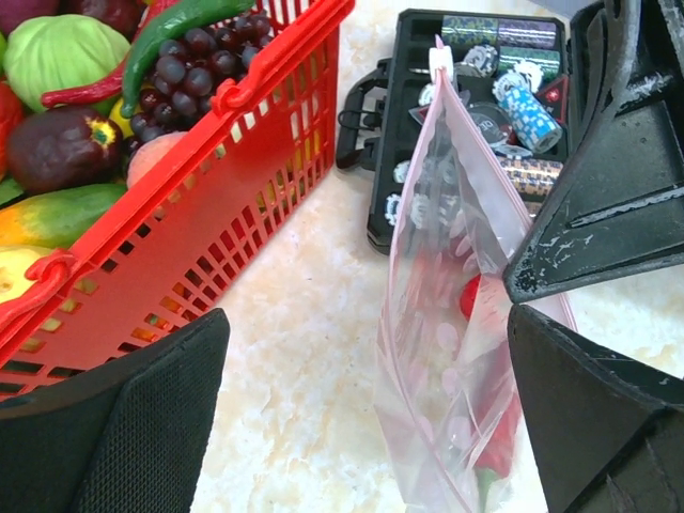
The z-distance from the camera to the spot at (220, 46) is 40.0 centimeters.
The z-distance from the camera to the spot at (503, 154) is 47.0 centimeters.
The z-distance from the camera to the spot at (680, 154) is 15.4 centimeters.
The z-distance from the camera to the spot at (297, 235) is 52.9 centimeters.
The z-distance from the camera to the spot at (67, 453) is 7.0 centimeters.
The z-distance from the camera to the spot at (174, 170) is 29.2 centimeters.
